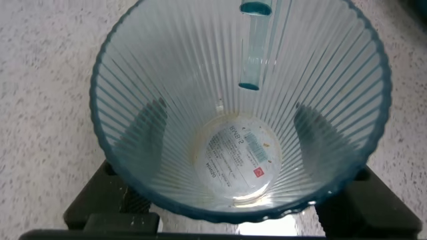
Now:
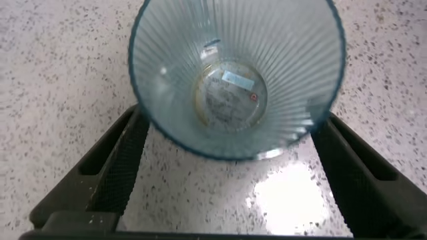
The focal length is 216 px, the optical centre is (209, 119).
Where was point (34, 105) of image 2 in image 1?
[57, 118]
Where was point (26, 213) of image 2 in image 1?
[37, 215]
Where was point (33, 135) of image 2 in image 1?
[52, 144]
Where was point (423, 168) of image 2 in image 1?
hidden
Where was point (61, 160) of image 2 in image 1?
[76, 169]
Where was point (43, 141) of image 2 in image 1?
[61, 151]
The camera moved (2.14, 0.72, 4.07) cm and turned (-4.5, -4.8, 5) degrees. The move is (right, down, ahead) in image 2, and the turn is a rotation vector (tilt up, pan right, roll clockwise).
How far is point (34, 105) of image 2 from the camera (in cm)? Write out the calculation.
Match in image 1: (57, 118)
Lens distortion: small
Without the rotation = (57, 118) rotated by (4.5, 4.8, -5) degrees = (82, 113)
Disparity in x = 82 - 34 = 48 px
Pixels from centre = 82 - 209 = -127 px
Depth = (focal length * move right - pixels from centre * move ahead) / disparity = (216 * 2.14 - (-127) * 4.07) / 48 = (462.24 - (-516.89)) / 48 = 979.13 / 48 = 20.4 cm
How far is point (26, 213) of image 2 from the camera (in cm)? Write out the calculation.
Match in image 1: (37, 215)
Lens distortion: small
Without the rotation = (37, 215) rotated by (4.5, 4.8, -5) degrees = (77, 203)
Disparity in x = 77 - 26 = 51 px
Pixels from centre = 77 - 209 = -132 px
Depth = (focal length * move right - pixels from centre * move ahead) / disparity = (216 * 2.14 - (-132) * 4.07) / 51 = (462.24 - (-537.24)) / 51 = 999.48 / 51 = 19.6 cm
